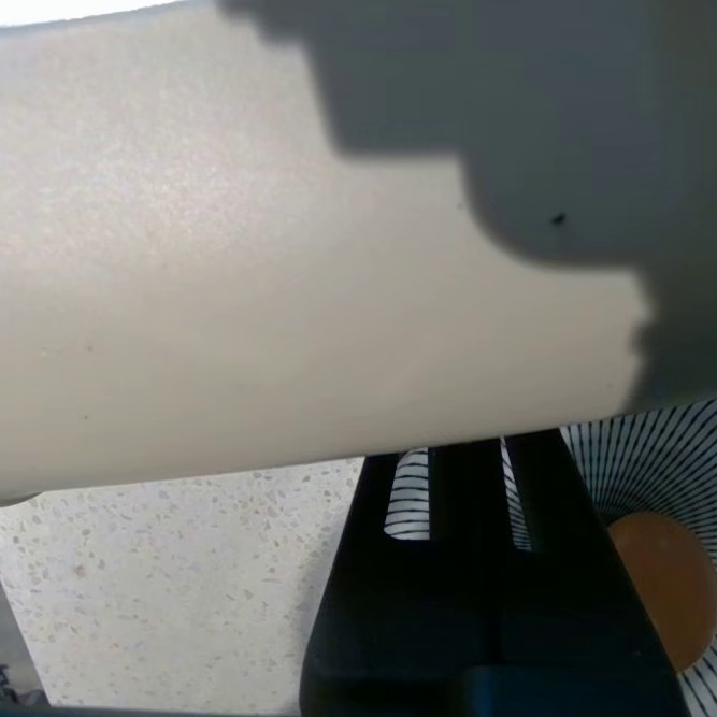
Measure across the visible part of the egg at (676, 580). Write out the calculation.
True size ≈ 5.0 cm
Edge pixels: (643, 513), (708, 646)
Apparent size = √((708 - 643)² + (646 - 513)²) = 148 px
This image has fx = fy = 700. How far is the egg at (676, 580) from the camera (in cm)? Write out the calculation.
Depth = focal length × true size / apparent size = 700 × 5.0 / 148 = 23.6 cm
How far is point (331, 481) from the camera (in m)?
0.252
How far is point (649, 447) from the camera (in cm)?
23.7
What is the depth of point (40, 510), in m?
0.259
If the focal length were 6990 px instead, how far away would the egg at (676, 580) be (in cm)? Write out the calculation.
Depth = focal length × true size / apparent size = 6990 × 5.0 / 148 = 236.1 cm
